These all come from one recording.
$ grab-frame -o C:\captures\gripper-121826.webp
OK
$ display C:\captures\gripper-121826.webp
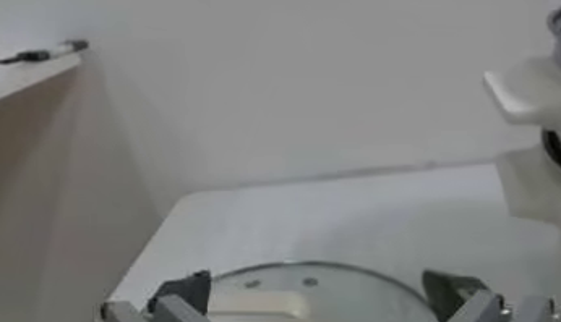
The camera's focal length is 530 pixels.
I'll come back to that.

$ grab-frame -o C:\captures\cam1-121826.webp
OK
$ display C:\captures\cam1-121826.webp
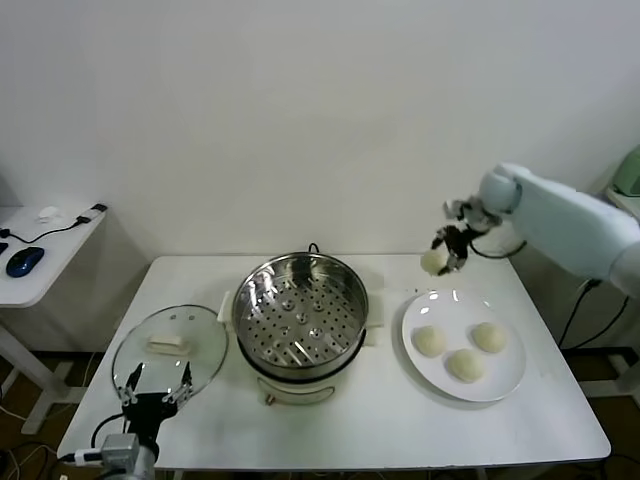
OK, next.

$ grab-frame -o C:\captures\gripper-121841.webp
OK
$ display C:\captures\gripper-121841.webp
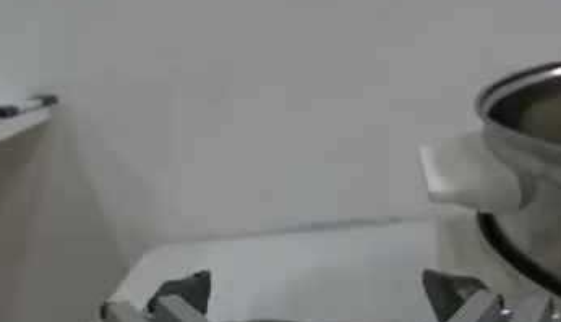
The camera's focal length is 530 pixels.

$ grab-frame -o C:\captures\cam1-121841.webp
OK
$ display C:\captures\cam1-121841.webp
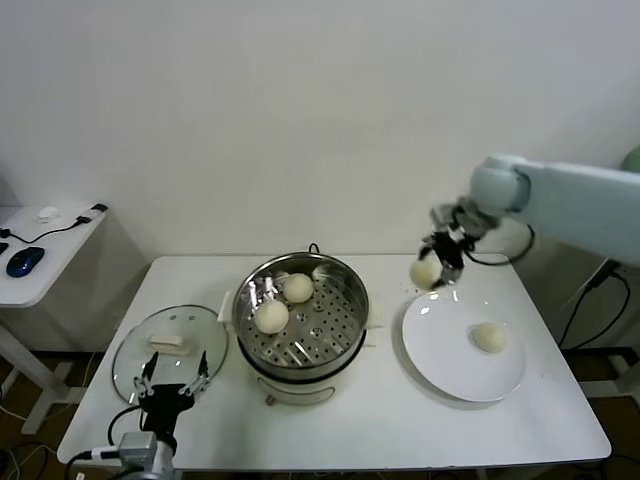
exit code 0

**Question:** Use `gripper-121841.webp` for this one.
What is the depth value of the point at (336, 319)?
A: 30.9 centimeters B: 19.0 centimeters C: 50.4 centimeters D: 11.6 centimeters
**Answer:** C

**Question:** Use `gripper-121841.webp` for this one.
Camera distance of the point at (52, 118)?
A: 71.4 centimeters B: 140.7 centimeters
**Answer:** A

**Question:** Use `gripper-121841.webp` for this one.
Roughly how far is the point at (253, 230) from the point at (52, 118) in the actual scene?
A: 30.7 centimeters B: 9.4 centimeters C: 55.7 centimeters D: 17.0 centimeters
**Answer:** A

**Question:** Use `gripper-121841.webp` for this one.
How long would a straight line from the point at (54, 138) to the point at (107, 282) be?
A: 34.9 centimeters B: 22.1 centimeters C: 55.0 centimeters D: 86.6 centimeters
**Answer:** B

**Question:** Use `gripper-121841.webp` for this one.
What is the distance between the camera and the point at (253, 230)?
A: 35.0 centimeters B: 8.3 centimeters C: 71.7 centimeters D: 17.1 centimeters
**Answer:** C

